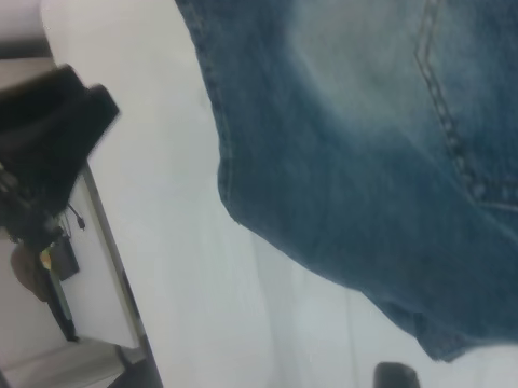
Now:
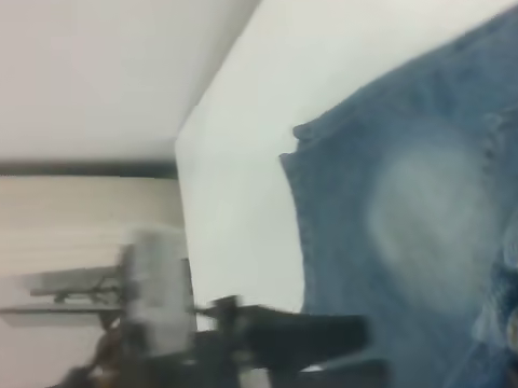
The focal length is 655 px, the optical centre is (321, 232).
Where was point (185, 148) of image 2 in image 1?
[53, 16]
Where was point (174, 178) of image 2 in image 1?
[47, 55]
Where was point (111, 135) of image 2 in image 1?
out of view
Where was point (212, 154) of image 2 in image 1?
[81, 15]
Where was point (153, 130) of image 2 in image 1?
[10, 0]
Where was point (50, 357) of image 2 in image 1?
out of view
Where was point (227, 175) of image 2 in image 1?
[103, 35]
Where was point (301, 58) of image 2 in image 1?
out of view
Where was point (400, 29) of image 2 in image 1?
out of view
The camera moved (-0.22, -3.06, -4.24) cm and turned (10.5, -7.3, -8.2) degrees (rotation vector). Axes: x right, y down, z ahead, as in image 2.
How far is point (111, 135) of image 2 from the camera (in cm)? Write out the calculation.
Match in image 1: out of view, so can't triangulate
Depth by eye ≈ 99.9 cm
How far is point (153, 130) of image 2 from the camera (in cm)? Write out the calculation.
Match in image 1: (10, 0)
Lens distortion: small
Corrected for the turn = (10, 0) rotated by (-10.5, 7.3, 8.2) degrees = (143, 104)
Disparity in y = 104 − 130 = -26 px
Pixels from centre = 104 − 232 = -128 px
Depth = (focal length × move down − pixels from centre × move ahead) ÷ disparity = (655 × (-3.06) − (-128) × (-4.24)) ÷ (-26) = (-2004.3 − 542.72) ÷ (-26) = -2547.02 ÷ (-26) = 98.0 cm
